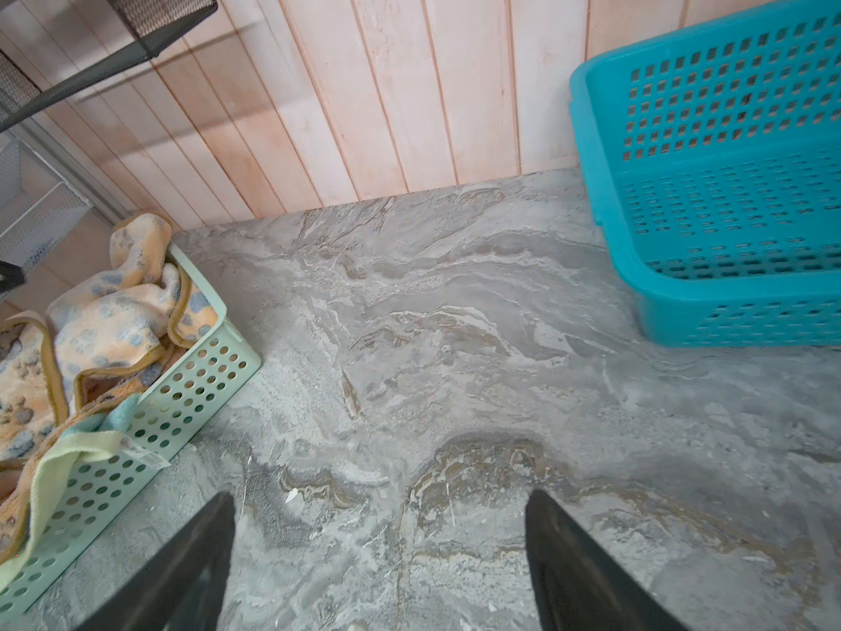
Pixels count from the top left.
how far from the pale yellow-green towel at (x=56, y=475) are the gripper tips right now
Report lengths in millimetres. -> 310
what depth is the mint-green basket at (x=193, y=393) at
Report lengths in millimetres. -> 356
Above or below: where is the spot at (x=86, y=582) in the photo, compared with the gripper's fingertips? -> below
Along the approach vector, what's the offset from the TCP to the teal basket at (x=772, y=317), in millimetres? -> 112
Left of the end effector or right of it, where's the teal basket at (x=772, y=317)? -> right
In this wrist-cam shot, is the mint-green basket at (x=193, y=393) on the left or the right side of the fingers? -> left
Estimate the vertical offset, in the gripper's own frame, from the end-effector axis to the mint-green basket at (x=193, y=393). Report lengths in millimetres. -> down by 143
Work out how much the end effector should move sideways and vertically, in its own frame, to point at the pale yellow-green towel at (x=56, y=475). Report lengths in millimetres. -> left by 244 and down by 140
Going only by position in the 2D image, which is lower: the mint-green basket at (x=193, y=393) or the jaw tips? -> the jaw tips
